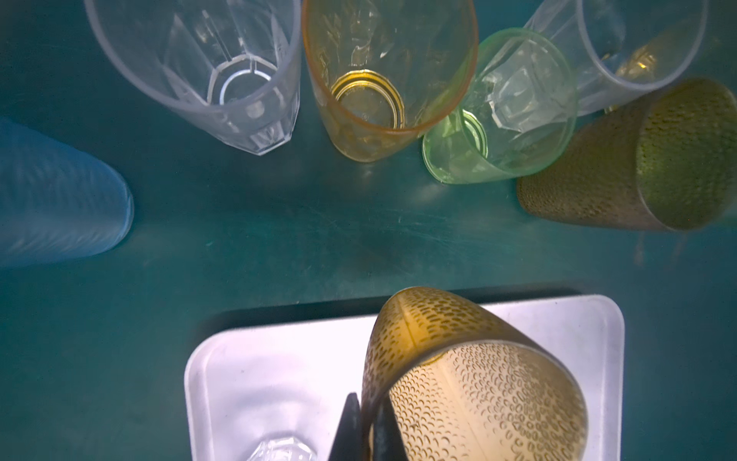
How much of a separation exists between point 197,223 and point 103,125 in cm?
8.6

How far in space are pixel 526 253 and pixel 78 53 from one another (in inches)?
14.62

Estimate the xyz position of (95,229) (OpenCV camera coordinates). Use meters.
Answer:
(-0.161, -0.014, 0.155)

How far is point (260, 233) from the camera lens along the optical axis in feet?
0.66

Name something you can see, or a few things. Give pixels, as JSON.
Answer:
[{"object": "pale blue glass", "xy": [60, 195]}, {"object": "dimpled brown-amber glass", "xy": [459, 379]}, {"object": "orange glass", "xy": [383, 80]}]

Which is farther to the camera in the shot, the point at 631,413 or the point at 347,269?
the point at 631,413

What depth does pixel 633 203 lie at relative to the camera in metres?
0.14

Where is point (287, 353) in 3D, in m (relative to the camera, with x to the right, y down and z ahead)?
(-0.061, 0.075, 0.206)

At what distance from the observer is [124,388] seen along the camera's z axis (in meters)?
0.19

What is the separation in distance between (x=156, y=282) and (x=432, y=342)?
0.21 metres

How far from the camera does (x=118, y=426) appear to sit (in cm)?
19.4

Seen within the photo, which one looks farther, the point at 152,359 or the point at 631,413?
the point at 631,413

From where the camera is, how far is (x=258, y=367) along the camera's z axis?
204mm

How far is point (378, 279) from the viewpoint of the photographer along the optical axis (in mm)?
217

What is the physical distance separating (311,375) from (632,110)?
0.860 ft

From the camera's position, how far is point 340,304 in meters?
0.21

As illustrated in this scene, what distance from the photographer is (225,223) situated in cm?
19.7
